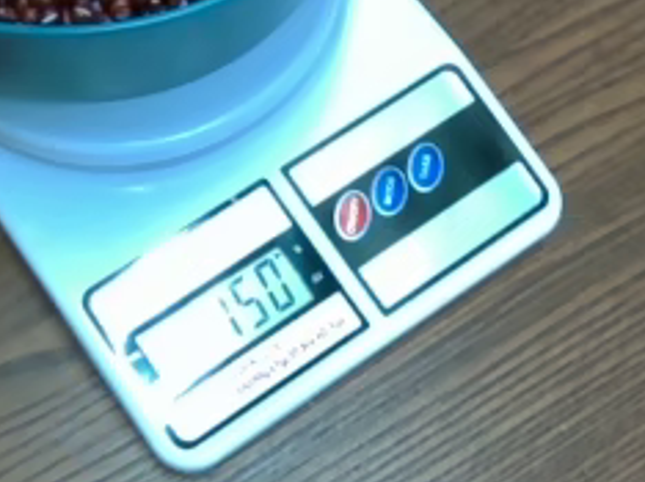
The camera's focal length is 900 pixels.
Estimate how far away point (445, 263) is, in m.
0.275
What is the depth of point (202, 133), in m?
0.265
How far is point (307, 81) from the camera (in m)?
0.278
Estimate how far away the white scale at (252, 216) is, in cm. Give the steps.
Real size ≈ 15.0 cm
Opposite edges: (32, 267), (422, 6)
Apparent size = sqrt((422 - 32)^2 + (267 - 6)^2) = 469 px
Distance from the camera = focal length * real size / apparent size = 900 * 15.0 / 469 = 28.8 cm
